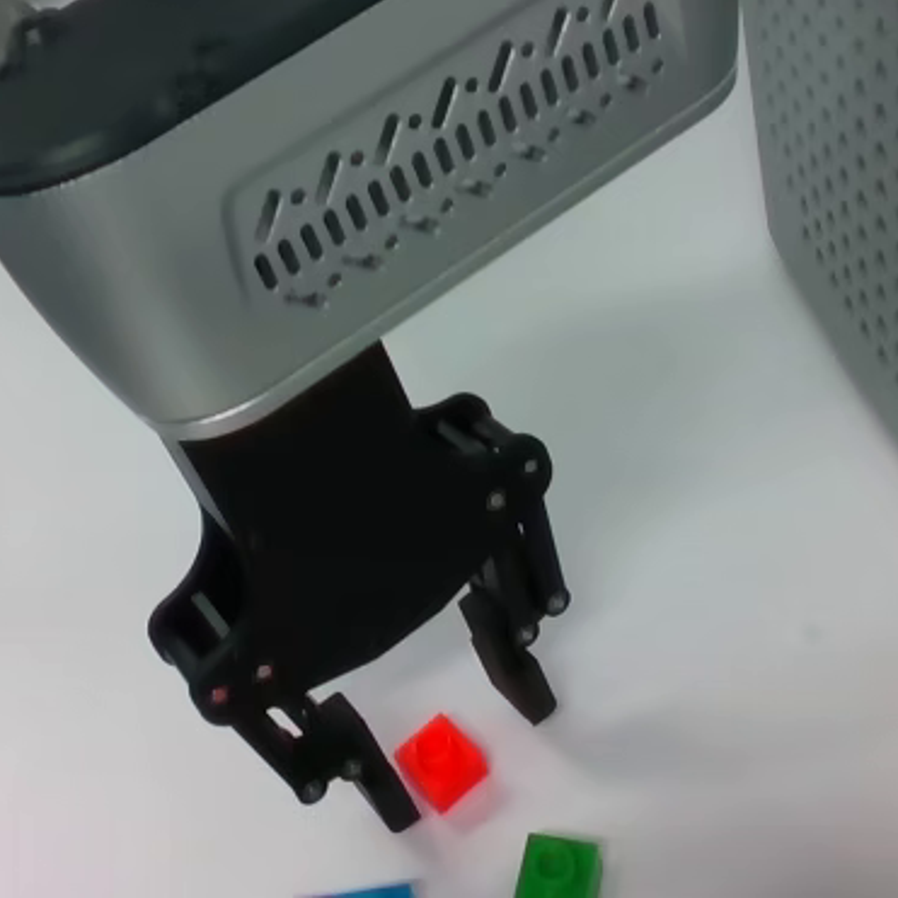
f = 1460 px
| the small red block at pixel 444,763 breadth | 16 mm |
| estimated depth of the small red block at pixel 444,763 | 341 mm |
